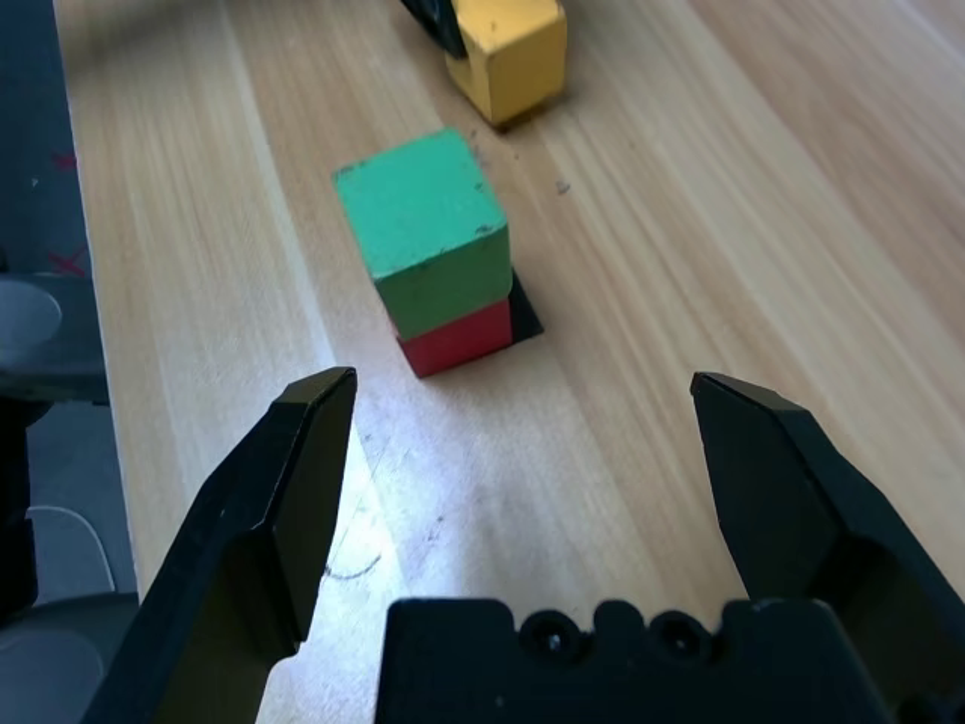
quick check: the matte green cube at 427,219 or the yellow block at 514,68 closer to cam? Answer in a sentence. Weighing the matte green cube at 427,219 against the yellow block at 514,68 for camera distance, the nearer is the matte green cube.
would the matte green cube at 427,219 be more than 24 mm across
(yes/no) yes
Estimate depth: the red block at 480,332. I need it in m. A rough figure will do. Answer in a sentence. The camera sees the red block at 480,332 at a depth of 0.21 m.
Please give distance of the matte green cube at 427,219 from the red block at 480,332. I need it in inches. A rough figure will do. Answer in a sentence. The distance of the matte green cube at 427,219 from the red block at 480,332 is about 2 in.
